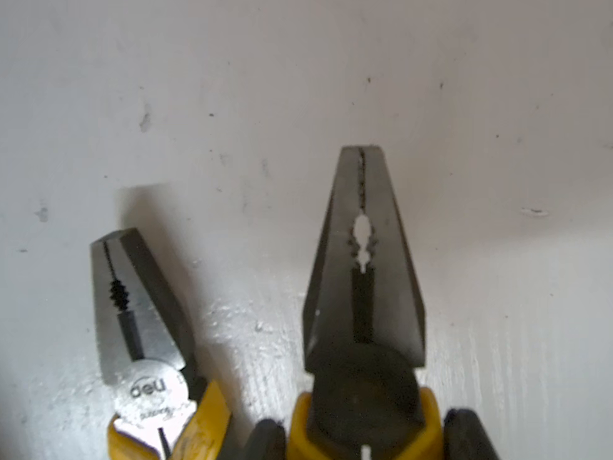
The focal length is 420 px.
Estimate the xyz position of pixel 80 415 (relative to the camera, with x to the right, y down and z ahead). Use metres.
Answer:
(-0.072, 0.056, 0.151)

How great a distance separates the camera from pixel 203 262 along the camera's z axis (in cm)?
13.9

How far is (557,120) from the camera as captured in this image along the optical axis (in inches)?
5.15

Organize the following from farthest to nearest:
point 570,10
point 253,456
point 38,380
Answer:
point 38,380 > point 570,10 > point 253,456

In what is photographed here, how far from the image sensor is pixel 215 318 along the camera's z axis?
0.472ft

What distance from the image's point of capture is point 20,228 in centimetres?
13.6

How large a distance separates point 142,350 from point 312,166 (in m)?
0.071

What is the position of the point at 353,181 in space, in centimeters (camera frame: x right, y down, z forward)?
(1.1, -1.0, 9.1)

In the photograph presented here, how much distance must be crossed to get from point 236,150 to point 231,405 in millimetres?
81

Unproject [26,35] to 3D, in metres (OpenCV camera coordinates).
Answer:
(-0.077, -0.051, 0.124)

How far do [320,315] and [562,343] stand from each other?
112 mm

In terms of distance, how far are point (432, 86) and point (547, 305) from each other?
0.276 feet

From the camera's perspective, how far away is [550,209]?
0.449ft

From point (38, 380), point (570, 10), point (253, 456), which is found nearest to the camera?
point (253, 456)

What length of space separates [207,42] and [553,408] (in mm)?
169

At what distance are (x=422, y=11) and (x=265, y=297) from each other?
9.8 centimetres

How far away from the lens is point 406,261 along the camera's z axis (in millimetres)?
88

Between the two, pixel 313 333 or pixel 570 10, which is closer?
pixel 313 333

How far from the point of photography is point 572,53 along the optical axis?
0.126 meters

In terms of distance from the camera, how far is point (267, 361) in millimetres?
148

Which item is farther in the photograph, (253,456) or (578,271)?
(578,271)

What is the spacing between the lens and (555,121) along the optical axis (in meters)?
0.131

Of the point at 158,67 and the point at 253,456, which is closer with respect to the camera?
the point at 253,456
